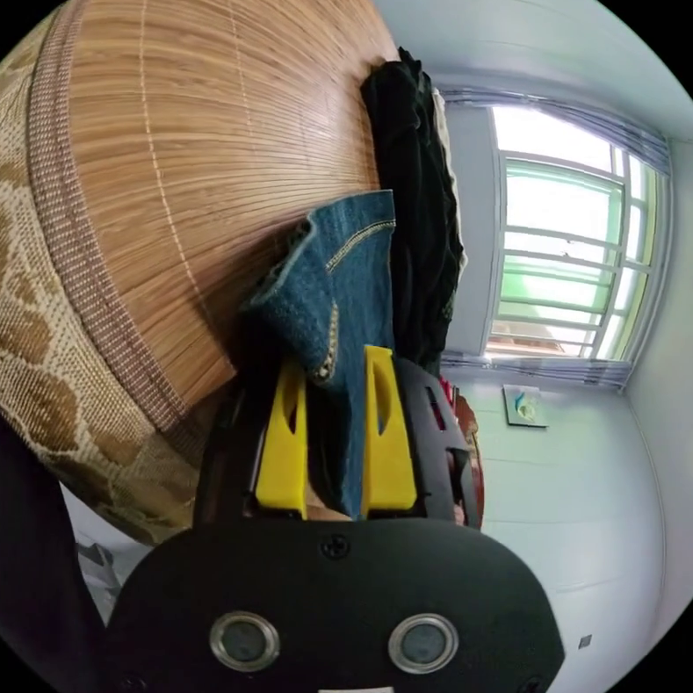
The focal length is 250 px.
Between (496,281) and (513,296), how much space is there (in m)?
0.426

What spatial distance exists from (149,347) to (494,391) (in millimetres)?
3691

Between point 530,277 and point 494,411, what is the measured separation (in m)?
1.707

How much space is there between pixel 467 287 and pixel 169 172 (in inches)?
118.98

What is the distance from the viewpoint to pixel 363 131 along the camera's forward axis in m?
0.380

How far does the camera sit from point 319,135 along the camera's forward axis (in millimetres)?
232

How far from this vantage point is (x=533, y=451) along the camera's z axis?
2253mm

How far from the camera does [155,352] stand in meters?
0.097

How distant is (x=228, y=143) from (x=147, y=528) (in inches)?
10.03

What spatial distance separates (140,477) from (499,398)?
3.630m

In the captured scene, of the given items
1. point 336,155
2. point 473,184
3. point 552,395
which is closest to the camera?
point 336,155

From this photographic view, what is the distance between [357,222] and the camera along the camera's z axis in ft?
0.995

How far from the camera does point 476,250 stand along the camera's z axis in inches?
93.15

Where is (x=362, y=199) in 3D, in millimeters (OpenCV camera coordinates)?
(24, -201, 308)

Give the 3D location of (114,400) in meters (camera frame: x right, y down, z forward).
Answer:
(-0.103, 0.023, 0.078)

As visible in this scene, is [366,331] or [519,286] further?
[519,286]

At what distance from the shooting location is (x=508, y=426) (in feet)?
8.528

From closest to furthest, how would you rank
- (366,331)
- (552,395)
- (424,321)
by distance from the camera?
(366,331) < (424,321) < (552,395)

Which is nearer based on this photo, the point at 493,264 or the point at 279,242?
the point at 279,242

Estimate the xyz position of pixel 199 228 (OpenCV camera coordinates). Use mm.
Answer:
(-81, -67, 115)

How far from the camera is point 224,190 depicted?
0.415ft

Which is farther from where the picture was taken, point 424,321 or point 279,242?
point 424,321

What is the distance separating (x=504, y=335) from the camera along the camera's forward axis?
3.007 metres
